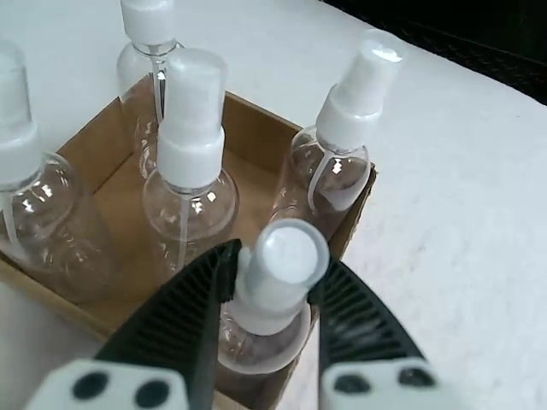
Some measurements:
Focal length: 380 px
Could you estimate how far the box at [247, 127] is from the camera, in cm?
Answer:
I'd say 26.3 centimetres.
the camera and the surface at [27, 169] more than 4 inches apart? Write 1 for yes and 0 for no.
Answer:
1
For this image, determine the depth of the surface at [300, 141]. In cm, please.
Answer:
Roughly 19.2 centimetres.
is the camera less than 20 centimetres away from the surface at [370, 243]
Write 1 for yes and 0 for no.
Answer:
0
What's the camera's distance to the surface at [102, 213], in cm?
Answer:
About 24.7 centimetres.
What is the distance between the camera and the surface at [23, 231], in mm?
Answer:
Depth: 155 millimetres.
